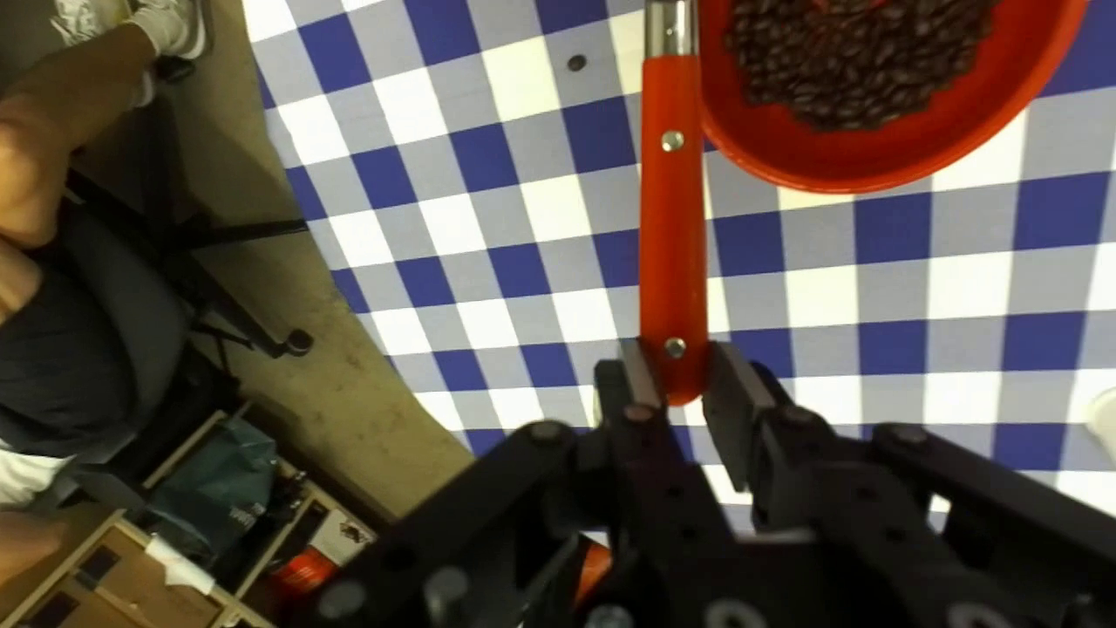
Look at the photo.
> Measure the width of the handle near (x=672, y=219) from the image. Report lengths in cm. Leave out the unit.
1.7
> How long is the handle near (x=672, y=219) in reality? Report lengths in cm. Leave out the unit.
9.1
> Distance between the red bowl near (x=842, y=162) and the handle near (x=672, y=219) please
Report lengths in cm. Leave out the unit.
21.5
